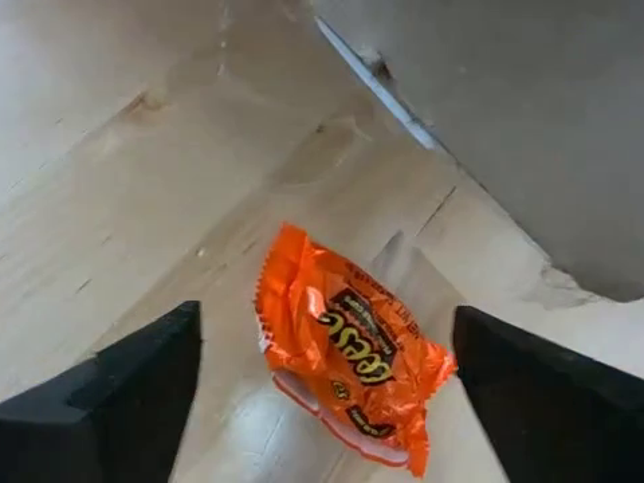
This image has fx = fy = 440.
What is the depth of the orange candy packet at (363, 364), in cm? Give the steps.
Real size: about 6.5 cm
Opposite edges: (259, 278), (424, 415)
Size in pixels = sqrt((424 - 259)^2 + (415 - 278)^2) = 214 px
Distance from the camera = focal length * real size / size in pixels = 440 * 6.5 / 214 = 13.4 cm
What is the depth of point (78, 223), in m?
0.127
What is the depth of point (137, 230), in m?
0.131
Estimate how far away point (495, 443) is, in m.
0.086
